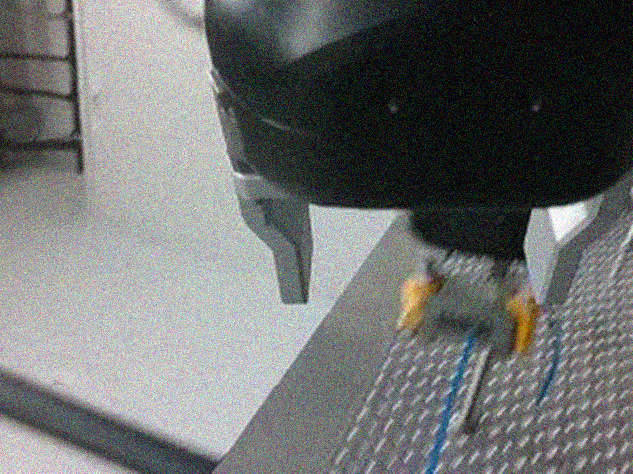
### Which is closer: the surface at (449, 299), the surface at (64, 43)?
The surface at (449, 299) is nearer the lens.

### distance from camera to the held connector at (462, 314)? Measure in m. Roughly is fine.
About 0.3 metres from the camera.

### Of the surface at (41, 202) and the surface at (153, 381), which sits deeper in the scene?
The more distant is the surface at (41, 202).

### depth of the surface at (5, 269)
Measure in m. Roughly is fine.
Depth: 1.7 metres.

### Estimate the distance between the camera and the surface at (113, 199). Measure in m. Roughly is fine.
Around 1.8 metres.

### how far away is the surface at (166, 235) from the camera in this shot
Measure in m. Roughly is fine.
I'd estimate 1.8 metres.

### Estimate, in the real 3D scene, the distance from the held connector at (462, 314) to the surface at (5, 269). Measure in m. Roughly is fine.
1.6 metres

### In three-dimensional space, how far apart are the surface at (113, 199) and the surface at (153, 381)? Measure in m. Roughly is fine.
It's about 0.6 metres.

